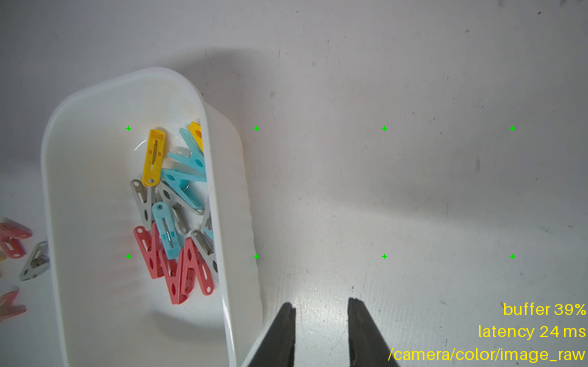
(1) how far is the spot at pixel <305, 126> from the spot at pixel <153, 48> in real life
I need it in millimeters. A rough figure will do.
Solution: 187 mm
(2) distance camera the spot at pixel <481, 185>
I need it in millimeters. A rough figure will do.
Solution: 159 mm
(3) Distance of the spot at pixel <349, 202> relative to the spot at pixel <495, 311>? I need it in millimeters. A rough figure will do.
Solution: 133 mm
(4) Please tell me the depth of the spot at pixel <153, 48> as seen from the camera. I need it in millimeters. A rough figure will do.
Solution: 220 mm
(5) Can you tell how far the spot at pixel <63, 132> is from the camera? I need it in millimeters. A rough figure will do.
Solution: 178 mm
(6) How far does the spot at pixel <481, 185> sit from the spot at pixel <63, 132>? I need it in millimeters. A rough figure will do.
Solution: 348 mm
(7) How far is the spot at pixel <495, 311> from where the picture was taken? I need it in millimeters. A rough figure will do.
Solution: 157 mm
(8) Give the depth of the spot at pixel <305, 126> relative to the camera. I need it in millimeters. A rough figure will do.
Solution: 187 mm
